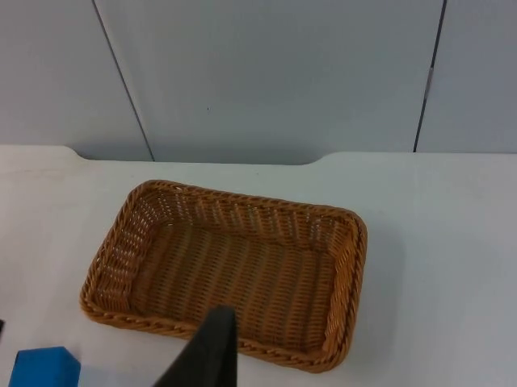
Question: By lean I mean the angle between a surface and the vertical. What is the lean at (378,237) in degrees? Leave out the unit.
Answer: 90

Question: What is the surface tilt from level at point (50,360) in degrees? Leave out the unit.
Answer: 2

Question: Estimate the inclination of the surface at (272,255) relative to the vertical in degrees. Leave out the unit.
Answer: 90

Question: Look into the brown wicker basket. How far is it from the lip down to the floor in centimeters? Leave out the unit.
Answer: 5.5

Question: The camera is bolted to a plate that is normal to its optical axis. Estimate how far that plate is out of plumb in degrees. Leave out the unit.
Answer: 47

